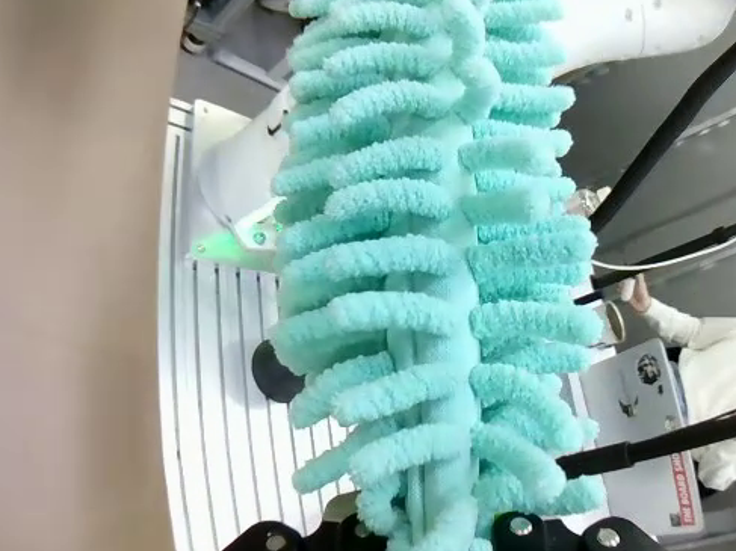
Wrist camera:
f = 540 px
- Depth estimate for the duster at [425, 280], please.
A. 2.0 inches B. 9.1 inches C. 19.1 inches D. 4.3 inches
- D
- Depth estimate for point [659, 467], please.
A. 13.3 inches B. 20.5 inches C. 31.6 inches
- C
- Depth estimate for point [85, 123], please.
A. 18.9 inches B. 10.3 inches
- A
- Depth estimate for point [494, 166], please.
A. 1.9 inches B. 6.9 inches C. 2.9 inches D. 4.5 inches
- D
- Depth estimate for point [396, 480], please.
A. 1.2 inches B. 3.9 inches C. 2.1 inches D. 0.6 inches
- B
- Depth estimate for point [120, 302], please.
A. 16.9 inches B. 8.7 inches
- A
